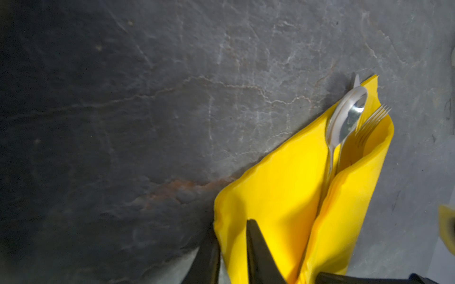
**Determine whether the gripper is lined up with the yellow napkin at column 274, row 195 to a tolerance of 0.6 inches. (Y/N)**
N

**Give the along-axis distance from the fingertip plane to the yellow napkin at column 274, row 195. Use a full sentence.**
The remaining forward travel before the fingers are even with the yellow napkin at column 274, row 195 is 0.8 inches.

